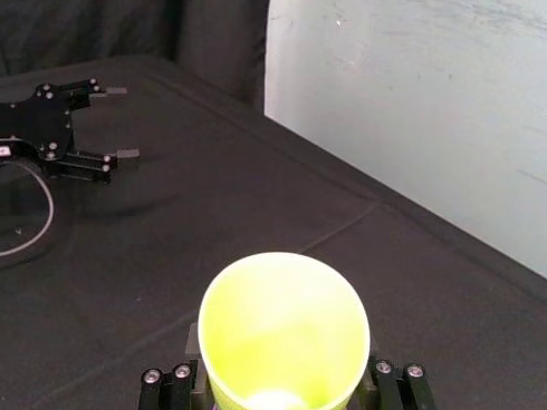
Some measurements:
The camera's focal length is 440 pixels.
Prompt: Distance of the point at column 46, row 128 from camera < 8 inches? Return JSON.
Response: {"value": false}

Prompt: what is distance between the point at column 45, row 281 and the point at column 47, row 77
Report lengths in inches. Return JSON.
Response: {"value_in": 19}

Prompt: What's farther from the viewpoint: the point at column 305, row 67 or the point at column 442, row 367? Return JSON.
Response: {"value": "point at column 305, row 67"}

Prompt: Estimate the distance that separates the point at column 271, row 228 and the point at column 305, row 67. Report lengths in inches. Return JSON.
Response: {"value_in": 23}

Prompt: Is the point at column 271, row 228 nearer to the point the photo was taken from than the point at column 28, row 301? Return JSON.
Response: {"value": false}

